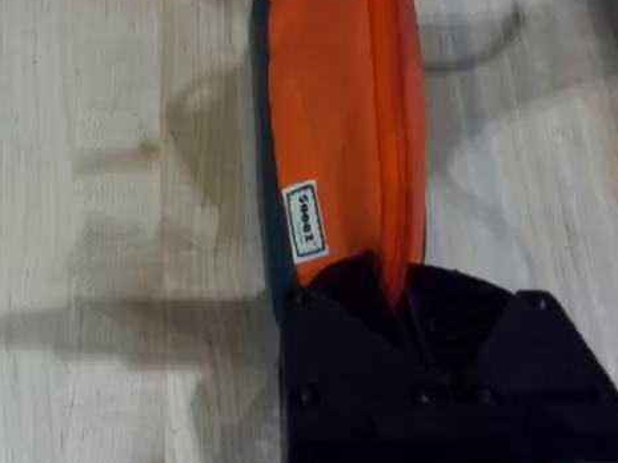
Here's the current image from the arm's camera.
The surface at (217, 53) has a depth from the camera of 291 millimeters.
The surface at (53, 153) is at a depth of 253 millimeters.
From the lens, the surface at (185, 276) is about 254 millimeters away.
